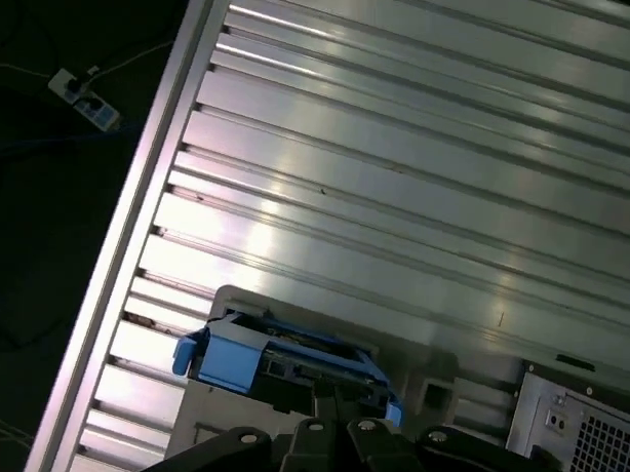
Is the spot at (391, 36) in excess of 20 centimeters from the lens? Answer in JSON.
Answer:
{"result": true}
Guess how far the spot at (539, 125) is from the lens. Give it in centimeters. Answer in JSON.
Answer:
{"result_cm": 37.9}
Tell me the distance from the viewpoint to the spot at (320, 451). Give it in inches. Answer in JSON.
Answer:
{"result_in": 3.8}
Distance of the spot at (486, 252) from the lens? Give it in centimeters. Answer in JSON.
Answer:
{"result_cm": 36.6}
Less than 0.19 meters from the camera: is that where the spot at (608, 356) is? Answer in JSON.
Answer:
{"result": false}
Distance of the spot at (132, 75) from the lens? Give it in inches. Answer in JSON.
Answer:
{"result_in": 48.3}
